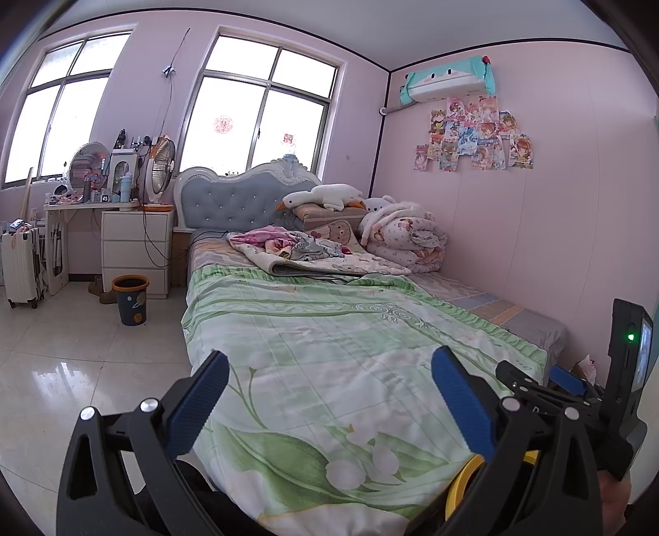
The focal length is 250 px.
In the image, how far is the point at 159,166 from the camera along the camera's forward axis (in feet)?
4.759

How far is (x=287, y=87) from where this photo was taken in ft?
6.795

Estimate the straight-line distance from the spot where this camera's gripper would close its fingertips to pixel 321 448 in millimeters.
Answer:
228

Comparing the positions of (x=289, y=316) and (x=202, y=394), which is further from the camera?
(x=289, y=316)

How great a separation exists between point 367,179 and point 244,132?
57.97 inches

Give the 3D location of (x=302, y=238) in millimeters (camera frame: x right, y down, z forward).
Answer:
(-150, -242, 1406)

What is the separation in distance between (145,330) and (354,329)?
1.378 meters

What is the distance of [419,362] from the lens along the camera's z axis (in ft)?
1.798

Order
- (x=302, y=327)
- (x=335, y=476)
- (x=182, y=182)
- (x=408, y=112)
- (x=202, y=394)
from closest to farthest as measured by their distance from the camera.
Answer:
(x=202, y=394) → (x=335, y=476) → (x=302, y=327) → (x=182, y=182) → (x=408, y=112)

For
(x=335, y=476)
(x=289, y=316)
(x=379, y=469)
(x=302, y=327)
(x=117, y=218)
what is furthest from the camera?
(x=117, y=218)

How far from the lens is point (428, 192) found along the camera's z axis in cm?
212.7

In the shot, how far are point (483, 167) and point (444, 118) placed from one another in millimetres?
698

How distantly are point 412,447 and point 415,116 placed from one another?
2.834 metres

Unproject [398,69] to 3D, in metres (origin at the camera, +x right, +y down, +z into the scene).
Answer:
(0.867, -2.666, 2.270)

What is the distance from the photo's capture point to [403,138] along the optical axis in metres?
2.354

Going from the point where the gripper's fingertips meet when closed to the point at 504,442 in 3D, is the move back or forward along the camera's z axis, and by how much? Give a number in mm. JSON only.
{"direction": "back", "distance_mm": 80}

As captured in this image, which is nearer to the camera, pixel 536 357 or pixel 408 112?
pixel 536 357

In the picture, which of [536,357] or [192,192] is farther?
[192,192]

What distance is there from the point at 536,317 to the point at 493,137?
1.415 metres

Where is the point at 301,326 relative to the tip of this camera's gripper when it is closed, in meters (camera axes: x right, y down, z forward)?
(-0.071, 0.080, 0.499)

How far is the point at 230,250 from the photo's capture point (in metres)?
1.344

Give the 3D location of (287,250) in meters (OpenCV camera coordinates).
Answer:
(-0.208, -0.151, 1.228)

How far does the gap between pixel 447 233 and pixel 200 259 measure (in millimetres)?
1865

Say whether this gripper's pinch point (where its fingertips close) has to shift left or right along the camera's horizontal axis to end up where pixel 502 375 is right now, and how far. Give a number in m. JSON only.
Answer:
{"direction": "right", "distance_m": 0.153}

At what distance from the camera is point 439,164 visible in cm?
197.9

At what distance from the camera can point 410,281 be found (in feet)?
4.320

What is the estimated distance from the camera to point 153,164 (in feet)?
4.391
